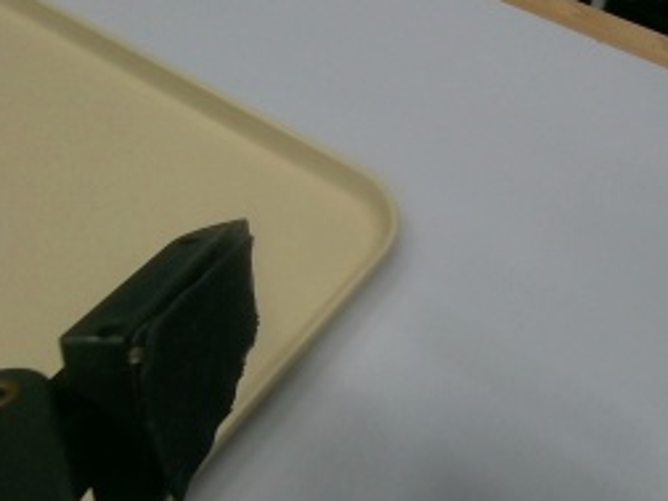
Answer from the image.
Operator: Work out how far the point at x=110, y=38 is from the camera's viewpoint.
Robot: 308 millimeters
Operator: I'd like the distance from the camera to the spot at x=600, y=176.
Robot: 277 millimeters
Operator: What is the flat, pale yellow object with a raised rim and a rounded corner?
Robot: A tray
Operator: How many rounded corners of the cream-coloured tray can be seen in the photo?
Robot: One rounded corner of the tray can be seen.
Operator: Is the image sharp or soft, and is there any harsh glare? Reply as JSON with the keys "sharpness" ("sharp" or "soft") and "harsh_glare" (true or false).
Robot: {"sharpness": "soft", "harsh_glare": false}
